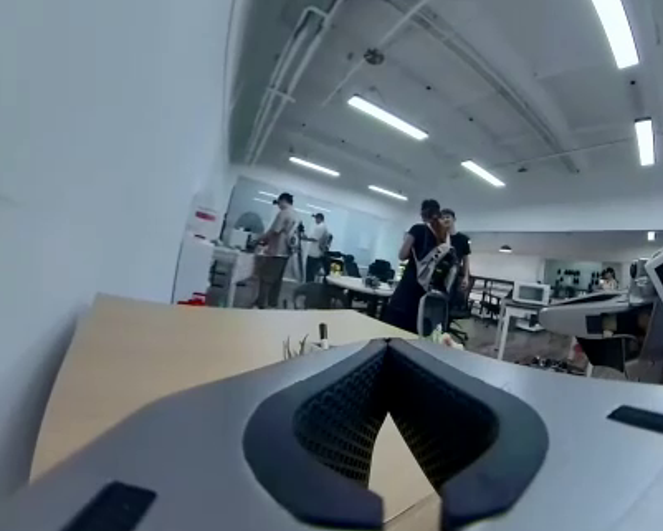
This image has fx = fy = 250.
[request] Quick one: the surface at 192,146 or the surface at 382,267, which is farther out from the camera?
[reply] That's the surface at 382,267.
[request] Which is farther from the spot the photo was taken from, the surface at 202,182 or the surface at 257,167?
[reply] The surface at 257,167, by depth.
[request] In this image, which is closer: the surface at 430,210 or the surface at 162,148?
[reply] The surface at 162,148 is nearer the lens.
